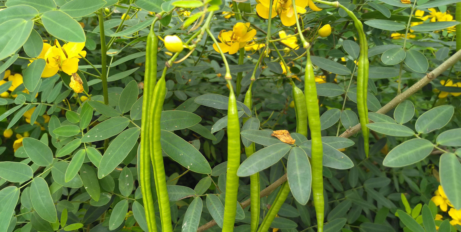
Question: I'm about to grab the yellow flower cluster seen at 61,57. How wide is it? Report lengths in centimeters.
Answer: Around 4.3 centimetres

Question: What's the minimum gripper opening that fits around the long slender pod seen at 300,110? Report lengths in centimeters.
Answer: Around 1.2 centimetres

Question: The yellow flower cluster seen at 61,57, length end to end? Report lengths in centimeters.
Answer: Around 6.5 centimetres

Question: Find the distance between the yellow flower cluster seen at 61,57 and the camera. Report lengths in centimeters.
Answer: Around 38.1 centimetres

